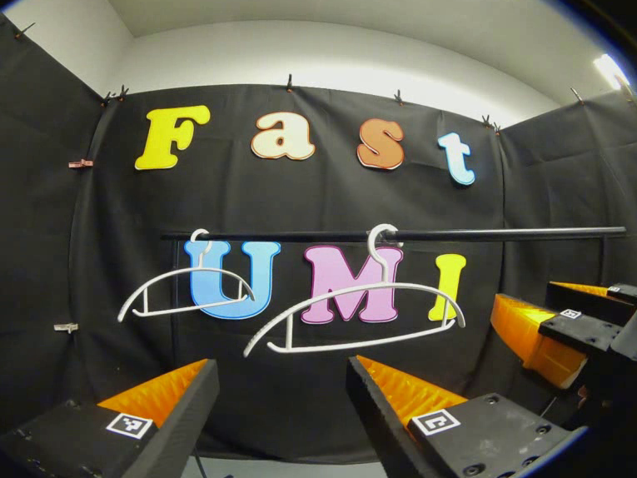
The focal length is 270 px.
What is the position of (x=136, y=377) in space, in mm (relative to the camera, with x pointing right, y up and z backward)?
(-700, -647, -745)

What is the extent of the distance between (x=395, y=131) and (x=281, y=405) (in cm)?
125.5

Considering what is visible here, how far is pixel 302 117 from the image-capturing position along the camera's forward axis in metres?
0.951

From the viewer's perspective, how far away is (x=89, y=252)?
2.463 feet

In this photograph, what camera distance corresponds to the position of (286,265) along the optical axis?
0.849m

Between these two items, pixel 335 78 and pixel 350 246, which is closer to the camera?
pixel 350 246

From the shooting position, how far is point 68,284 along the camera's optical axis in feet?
2.262

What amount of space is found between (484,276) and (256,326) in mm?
877

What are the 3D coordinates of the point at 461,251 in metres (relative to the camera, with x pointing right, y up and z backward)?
(0.538, -0.050, -0.893)

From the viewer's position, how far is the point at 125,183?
0.814 metres

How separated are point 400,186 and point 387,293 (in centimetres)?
43.8

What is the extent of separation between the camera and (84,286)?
72.1 centimetres

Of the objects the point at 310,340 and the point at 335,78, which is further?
the point at 335,78

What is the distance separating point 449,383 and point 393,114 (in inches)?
49.56

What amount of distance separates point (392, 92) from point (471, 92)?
0.628 m

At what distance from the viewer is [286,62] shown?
1.030 m

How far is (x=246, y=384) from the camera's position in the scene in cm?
77.8

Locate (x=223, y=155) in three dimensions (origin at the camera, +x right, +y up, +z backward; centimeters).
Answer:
(-34.5, 35.7, -90.0)

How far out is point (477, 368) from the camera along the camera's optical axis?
0.855 metres

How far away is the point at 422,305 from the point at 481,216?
0.479 m

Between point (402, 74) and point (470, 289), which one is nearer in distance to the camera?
point (470, 289)
